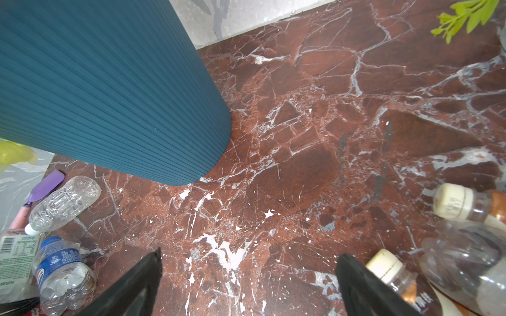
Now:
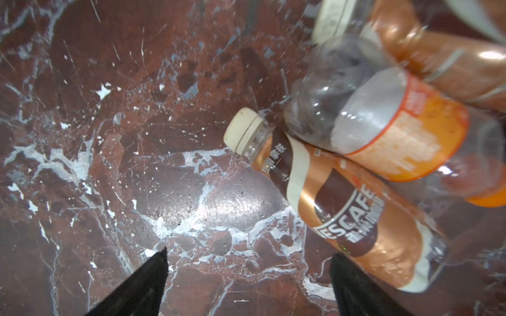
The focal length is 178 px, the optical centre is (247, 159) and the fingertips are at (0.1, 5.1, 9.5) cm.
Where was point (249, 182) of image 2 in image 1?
out of view
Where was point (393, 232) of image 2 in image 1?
out of view
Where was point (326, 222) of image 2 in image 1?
out of view
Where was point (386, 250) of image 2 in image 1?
out of view
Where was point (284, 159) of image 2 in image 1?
[433, 310]
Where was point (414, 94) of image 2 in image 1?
out of view
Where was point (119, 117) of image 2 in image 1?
[273, 232]
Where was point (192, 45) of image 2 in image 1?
[333, 198]
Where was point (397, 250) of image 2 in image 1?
out of view
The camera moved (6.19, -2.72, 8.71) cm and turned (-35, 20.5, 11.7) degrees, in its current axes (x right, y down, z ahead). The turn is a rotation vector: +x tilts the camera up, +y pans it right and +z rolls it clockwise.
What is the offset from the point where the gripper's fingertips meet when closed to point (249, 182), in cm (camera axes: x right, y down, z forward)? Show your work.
Match in image 1: out of view, so can't triangulate
Estimated depth ≈ 16.8 cm
Right of the camera = (x − centre x) × depth ÷ focal length = (249 − 247) × 16.8 ÷ 178 = 0.2 cm
Down from the camera = (y − centre y) × depth ÷ focal length = (182 − 159) × 16.8 ÷ 178 = 2.2 cm
Offset = (right, down, depth) − fingertips = (0.2, 2.2, 16.8) − (0.1, 5.1, 9.5) = (0.1, -2.9, 7.3) cm
Between the fingers? no
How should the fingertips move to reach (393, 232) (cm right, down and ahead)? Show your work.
Match in image 1: out of view, so can't triangulate
Estimated depth ≈ 11.0 cm
Right of the camera ≈ 9.1 cm
Down from the camera ≈ 4.3 cm
Offset = (right, down, depth) − fingertips = (9.1, 4.3, 11.0) − (0.1, 5.1, 9.5) = (9.0, -0.8, 1.5) cm
Between the fingers? no
